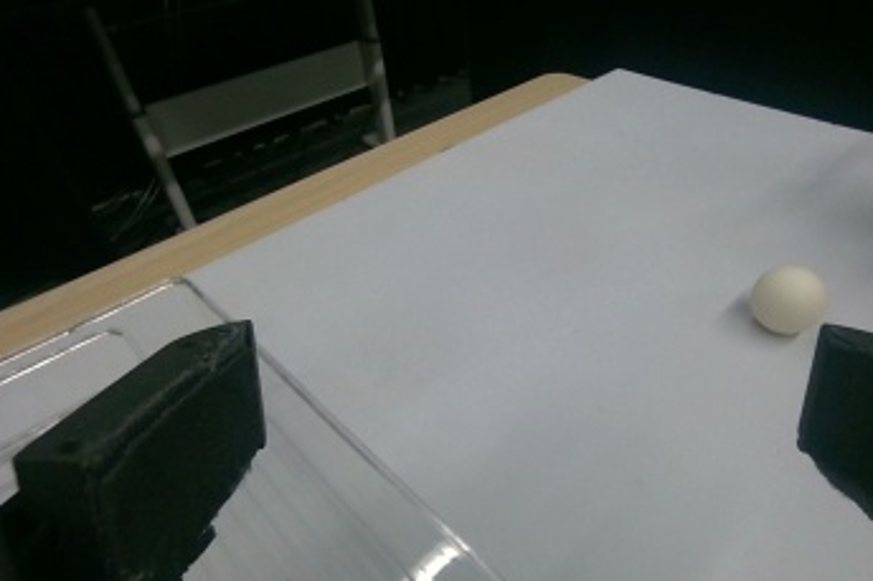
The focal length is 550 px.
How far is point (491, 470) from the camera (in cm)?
27.8
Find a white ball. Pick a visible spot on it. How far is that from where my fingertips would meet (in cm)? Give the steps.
Where the fingertips would meet: at (529, 341), depth ≈ 11.4 cm
White ball: at (790, 303), depth ≈ 31.0 cm
Forward = object depth − fingertip depth = 31.0 − 11.4 = 19.6 cm
Right of the fingertips ≈ 16.4 cm
Down from the fingertips ≈ -0.8 cm
Distance = √(forward² + right² + down²) = √(19.6² + 16.4² + (-0.8)²) = 25.6 cm
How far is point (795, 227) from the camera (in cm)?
41.7
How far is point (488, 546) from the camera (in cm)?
24.9
